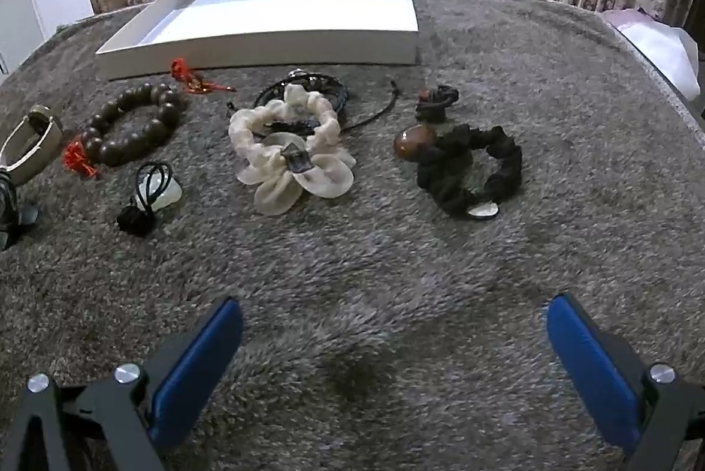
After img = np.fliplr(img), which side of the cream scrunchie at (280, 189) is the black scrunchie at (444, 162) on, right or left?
Left
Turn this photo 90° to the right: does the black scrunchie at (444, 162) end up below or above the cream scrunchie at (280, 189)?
Below
